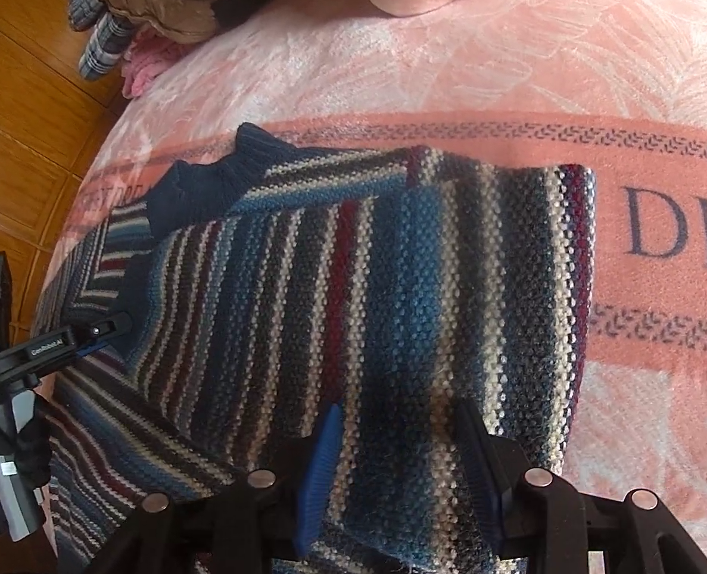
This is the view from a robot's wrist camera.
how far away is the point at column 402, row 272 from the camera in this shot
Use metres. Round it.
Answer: 0.15 m
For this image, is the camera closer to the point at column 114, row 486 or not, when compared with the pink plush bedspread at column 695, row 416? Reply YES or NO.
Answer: NO
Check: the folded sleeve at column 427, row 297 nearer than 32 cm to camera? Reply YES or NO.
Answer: YES
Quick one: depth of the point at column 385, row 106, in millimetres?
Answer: 237 mm
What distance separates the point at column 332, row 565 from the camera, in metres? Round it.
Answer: 0.14 m
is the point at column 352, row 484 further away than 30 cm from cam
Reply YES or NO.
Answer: NO
